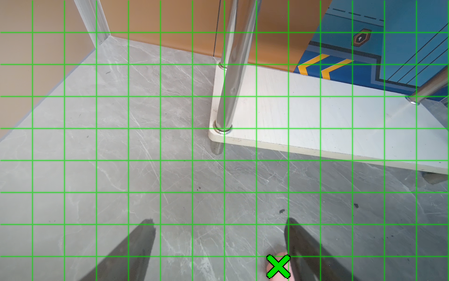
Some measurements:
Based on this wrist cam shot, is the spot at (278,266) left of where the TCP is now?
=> No.
